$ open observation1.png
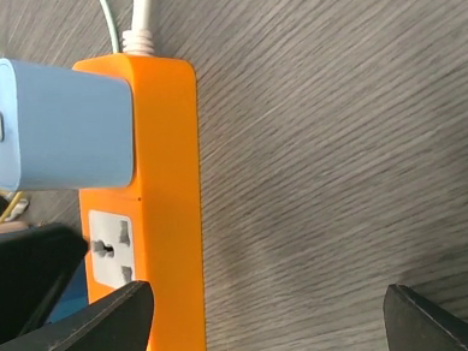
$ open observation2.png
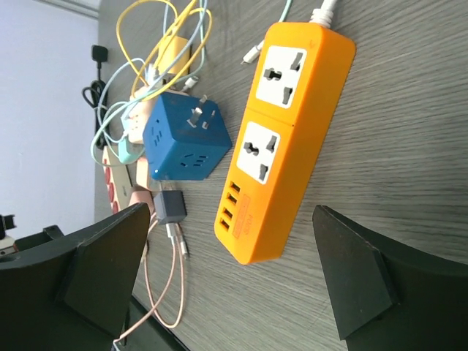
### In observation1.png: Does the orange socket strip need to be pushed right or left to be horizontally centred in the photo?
right

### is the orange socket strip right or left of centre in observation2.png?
right

